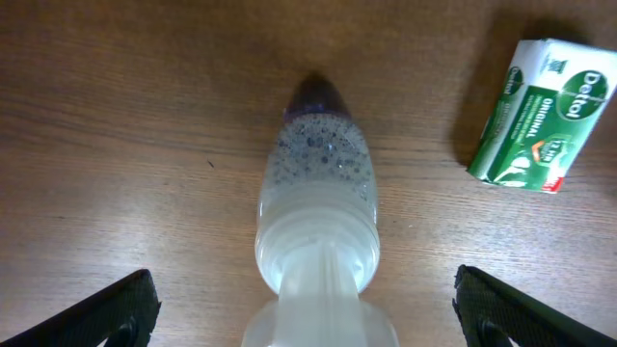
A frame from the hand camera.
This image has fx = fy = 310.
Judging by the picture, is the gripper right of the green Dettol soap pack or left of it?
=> left
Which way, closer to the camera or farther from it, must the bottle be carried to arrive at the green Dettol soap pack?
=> farther
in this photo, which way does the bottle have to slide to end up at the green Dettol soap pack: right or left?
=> right
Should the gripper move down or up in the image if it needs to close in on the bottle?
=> up
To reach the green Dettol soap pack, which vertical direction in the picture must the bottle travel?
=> up
